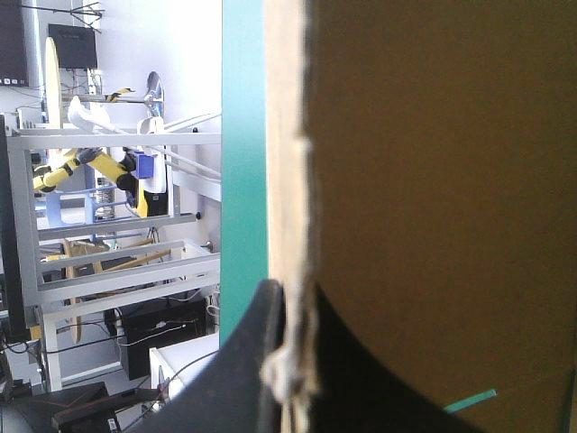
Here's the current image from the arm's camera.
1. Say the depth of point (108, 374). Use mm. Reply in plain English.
From where the picture was taken, point (108, 374) is about 2497 millimetres away.
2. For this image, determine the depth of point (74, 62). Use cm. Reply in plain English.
From the viewpoint of this photo, point (74, 62) is 428.7 centimetres away.
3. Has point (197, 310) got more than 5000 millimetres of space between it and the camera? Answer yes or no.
No
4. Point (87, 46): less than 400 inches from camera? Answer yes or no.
Yes
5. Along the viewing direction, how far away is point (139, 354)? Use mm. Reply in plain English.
Looking through the camera, point (139, 354) is about 2508 millimetres away.
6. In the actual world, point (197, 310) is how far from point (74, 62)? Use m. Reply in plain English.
distance from point (197, 310) to point (74, 62) is roughly 2.907 metres
